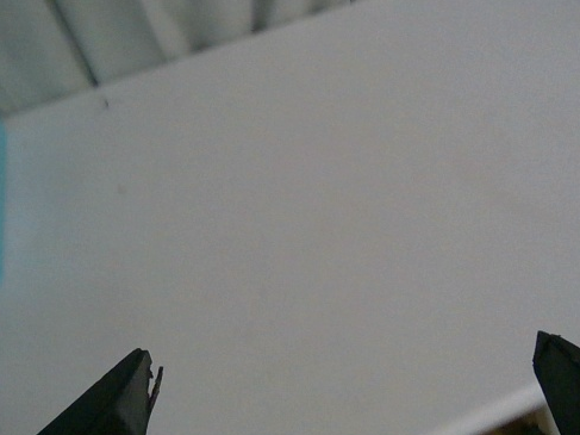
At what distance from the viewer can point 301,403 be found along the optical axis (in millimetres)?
307

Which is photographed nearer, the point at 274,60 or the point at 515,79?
the point at 515,79

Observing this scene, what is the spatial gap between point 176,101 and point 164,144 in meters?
0.07

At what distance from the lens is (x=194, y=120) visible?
49.3 centimetres

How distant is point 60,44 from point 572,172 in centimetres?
50.9

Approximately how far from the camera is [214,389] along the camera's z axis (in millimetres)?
319

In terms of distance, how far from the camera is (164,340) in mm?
346

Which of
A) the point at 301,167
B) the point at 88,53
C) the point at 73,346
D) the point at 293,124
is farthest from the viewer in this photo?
the point at 88,53

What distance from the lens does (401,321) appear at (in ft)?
1.10

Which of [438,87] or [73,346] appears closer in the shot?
[73,346]

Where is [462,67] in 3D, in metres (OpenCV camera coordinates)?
(0.179, -0.156, 0.502)

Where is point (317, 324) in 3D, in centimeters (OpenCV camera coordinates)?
(2.0, 7.8, 34.2)

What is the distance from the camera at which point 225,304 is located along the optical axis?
1.178 ft

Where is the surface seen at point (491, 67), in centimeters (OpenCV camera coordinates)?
(20.7, -15.4, 49.8)

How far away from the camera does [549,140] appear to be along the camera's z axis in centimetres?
42.8

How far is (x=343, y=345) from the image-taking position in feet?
1.08

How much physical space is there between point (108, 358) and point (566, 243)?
356mm

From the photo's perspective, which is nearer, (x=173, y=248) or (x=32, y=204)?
(x=173, y=248)

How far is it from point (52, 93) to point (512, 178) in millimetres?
486

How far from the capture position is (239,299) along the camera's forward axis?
361mm

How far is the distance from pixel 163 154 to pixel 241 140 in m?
0.08

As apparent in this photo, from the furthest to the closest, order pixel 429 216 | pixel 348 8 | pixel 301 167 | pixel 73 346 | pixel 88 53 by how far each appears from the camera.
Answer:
1. pixel 348 8
2. pixel 88 53
3. pixel 301 167
4. pixel 429 216
5. pixel 73 346

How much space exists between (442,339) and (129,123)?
0.37 m
